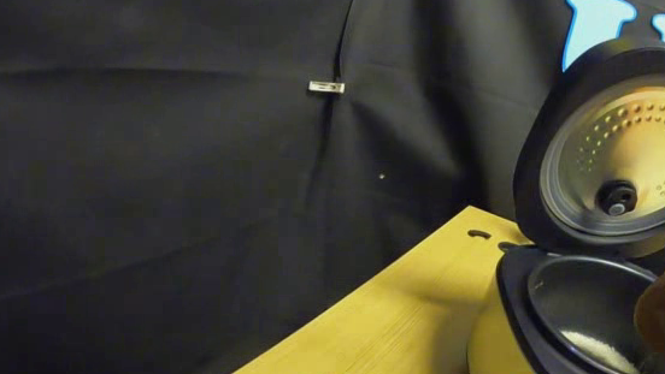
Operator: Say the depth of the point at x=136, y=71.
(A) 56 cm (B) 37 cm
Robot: (A)
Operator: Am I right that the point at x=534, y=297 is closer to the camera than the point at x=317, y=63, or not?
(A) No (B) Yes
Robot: (B)
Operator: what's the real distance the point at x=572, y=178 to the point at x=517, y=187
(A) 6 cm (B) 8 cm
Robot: (A)
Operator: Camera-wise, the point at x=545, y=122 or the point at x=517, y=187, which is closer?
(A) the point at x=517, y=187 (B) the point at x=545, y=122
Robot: (B)
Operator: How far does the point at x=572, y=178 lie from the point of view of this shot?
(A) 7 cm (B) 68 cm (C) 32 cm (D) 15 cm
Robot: (C)
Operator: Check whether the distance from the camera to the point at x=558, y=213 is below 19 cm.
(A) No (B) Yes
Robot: (A)
